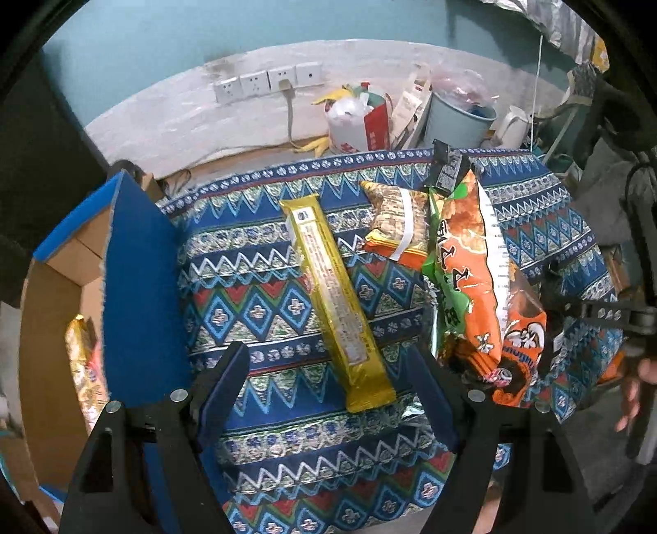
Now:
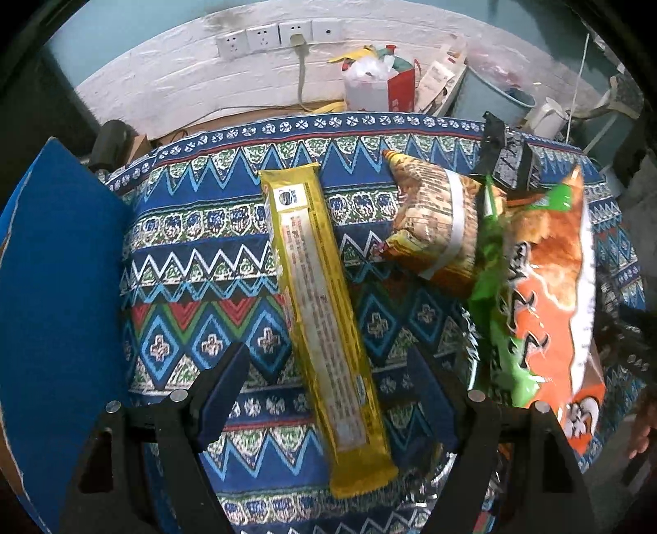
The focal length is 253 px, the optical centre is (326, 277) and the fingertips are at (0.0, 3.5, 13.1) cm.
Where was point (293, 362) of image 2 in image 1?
[313, 319]
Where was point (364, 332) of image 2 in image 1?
[358, 297]
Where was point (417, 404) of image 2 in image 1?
[401, 344]
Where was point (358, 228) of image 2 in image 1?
[347, 233]
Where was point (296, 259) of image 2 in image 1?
[311, 251]
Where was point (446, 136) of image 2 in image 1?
[405, 164]
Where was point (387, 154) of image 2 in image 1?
[361, 183]
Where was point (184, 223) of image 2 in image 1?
[230, 236]
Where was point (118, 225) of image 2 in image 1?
[171, 241]
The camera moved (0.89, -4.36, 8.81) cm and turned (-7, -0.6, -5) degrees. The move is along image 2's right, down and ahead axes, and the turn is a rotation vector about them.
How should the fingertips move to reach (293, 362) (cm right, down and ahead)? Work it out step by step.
In image 1: (313, 319)
Lens distortion: small
With the camera's turn undone = (313, 319) rotated by (7, 0.6, 5) degrees = (314, 287)
Shift in y = 287 - 362 = -75 px
Pixels from centre = 287 - 277 = 10 px
Depth = (focal length * move down - pixels from centre * move ahead) / shift = (253 * (-4.36) - 10 * 8.81) / (-75) = (-1103.08 - 88.1) / (-75) = -1191.18 / (-75) = 15.9 cm
Right of the camera ~ -2.2 cm
Down from the camera ~ 5.6 cm
From the fingertips = (right, down, depth) - fingertips = (-2.2, 5.6, 15.9) - (0.0, 3.5, 13.1) = (-2.2, 2.1, 2.8) cm
Would the fingertips close on that exact spot? no
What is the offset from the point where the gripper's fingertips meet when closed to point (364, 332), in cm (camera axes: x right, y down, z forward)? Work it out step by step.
In image 1: (358, 297)
Lens distortion: small
With the camera's turn undone = (358, 297) rotated by (7, 0.6, 5) degrees = (360, 269)
Shift in y = 269 - 332 = -63 px
Pixels from centre = 269 - 277 = -8 px
Depth = (focal length * move down - pixels from centre * move ahead) / shift = (253 * (-4.36) - (-8) * 8.81) / (-63) = (-1103.08 - (-70.48)) / (-63) = -1032.6 / (-63) = 16.4 cm
Right of the camera = (x - centre x) * depth / focal length = (364 - 326) * 16.4 / 253 = 2.5 cm
Down from the camera = (y - centre y) * depth / focal length = (332 - 277) * 16.4 / 253 = 3.6 cm
From the fingertips = (right, down, depth) - fingertips = (2.5, 3.6, 16.4) - (0.0, 3.5, 13.1) = (2.5, 0.1, 3.3) cm
Would the fingertips close on that exact spot? no
